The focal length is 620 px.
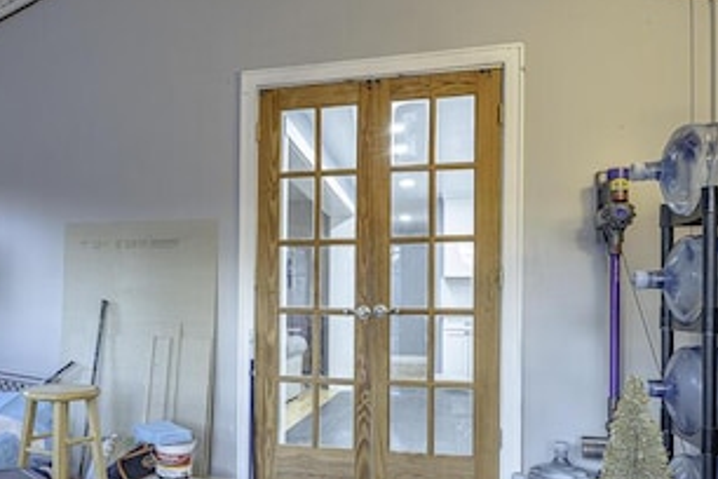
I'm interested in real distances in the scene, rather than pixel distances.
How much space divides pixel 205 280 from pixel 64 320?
89 centimetres

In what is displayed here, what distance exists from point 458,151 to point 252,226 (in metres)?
1.06

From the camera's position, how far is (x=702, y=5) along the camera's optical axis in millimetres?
2983

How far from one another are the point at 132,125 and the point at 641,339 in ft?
8.89

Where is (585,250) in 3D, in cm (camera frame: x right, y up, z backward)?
(97, -7, -294)

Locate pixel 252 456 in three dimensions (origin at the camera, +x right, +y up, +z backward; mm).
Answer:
(-557, -1114, -3008)

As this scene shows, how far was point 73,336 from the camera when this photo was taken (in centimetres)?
322

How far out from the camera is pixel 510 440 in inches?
113

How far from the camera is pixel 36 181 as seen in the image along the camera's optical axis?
337 centimetres

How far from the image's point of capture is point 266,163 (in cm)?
320

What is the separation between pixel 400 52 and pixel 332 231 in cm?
91

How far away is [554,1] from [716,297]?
177 centimetres

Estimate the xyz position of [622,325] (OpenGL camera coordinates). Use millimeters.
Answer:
(1111, -392, -2860)

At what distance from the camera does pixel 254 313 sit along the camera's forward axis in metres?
3.10

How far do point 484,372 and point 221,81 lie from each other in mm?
1973

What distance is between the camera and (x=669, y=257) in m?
2.09

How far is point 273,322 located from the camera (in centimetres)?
310

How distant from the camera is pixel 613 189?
2736 mm
